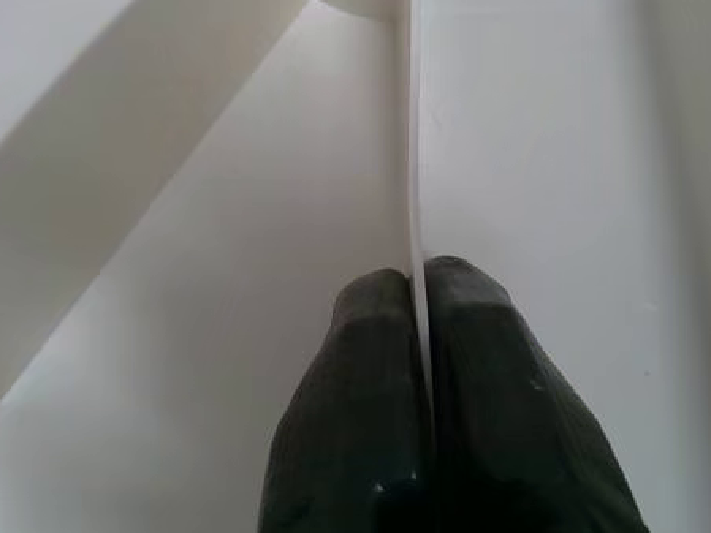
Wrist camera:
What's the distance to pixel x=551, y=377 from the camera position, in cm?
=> approximately 6.7 centimeters
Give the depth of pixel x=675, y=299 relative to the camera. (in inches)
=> approximately 4.3 inches
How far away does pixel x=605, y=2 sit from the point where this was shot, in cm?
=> approximately 13.1 centimeters
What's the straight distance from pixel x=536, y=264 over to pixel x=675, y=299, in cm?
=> approximately 2.4 centimeters
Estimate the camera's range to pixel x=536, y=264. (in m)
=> approximately 0.115 meters
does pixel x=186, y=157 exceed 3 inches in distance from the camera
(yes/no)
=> yes
